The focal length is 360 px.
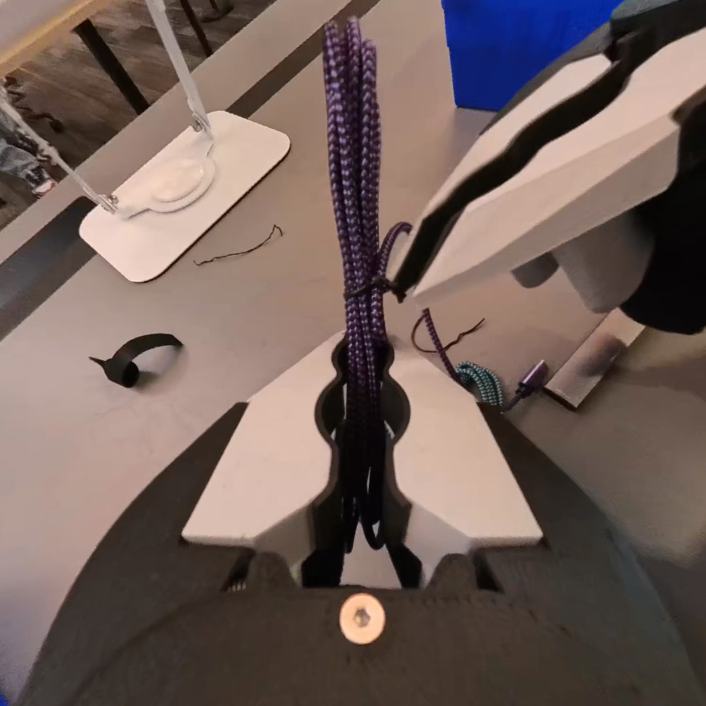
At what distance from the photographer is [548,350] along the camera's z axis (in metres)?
0.226

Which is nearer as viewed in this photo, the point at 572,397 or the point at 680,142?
the point at 680,142

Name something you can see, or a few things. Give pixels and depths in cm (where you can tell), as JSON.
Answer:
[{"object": "thin black tie", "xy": [365, 291]}, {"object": "blue bin", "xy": [538, 36], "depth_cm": 27.1}, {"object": "curled black strap", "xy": [122, 359], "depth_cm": 28.7}, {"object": "teal braided cable", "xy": [483, 382]}, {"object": "flat silver hub", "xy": [584, 368], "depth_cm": 20.8}, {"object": "grey table", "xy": [77, 475], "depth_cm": 27.7}]

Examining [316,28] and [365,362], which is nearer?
[365,362]

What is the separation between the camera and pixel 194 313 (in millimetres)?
323

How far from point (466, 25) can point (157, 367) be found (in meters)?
0.370

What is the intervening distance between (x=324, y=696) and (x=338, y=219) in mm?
104

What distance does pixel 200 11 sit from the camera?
8.553 feet

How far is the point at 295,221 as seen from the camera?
34.5 cm

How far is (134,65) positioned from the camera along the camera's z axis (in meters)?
2.501

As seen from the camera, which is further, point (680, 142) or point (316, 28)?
point (316, 28)

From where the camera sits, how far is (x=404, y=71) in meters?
0.409

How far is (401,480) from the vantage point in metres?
0.072

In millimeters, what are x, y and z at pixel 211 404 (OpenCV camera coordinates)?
(-107, 40, 275)

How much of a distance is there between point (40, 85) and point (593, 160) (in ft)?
13.042

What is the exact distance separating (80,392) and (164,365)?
0.268ft

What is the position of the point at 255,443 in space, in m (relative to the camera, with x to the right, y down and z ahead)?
(-0.022, 0.021, 0.082)

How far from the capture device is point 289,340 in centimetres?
28.3
